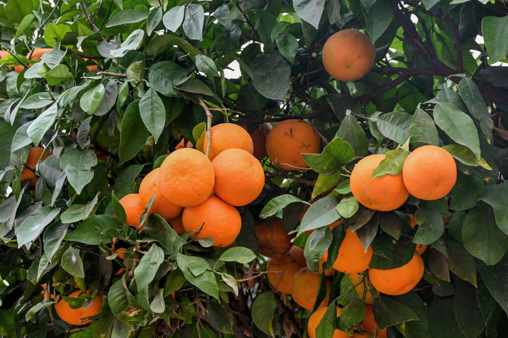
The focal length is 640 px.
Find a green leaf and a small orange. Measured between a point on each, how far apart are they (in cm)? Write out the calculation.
Green leaf: at (457, 126), depth: about 75.4 cm
Small orange: at (213, 221), depth: about 81.5 cm
Offset in the image plane: about 31.6 cm
Depth offset = 81.5 - 75.4 = 6.1 cm
Total distance = sqrt(offset in the image plane^2 + depth offset^2) = sqrt(31.6^2 + 6.1^2) = 32.2 cm
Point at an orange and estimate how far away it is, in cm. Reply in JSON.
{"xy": [376, 186], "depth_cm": 74.1}
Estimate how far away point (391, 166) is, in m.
0.737
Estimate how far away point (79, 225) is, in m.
0.800
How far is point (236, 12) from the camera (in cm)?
97.4
